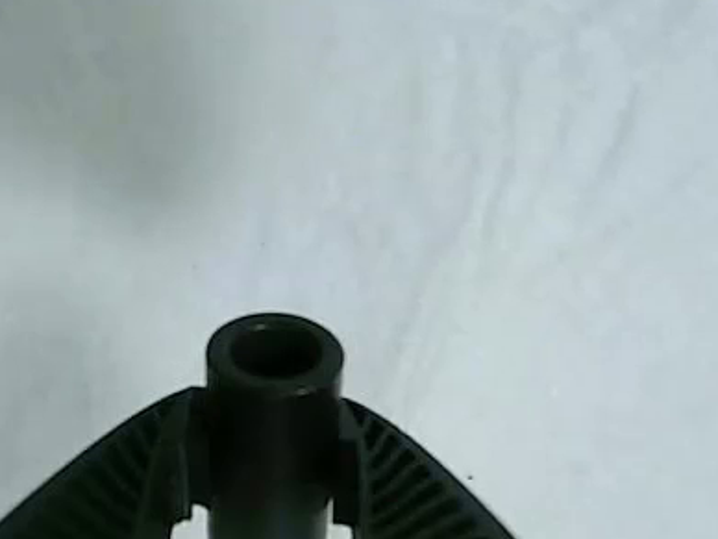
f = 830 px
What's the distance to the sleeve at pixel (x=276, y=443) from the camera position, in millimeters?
122 mm
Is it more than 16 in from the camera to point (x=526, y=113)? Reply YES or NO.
NO
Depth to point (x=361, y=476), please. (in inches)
4.4 in
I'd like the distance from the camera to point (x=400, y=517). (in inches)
4.1 in
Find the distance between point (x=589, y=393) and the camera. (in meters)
0.190 m
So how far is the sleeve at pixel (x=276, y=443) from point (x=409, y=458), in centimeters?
2.0 cm
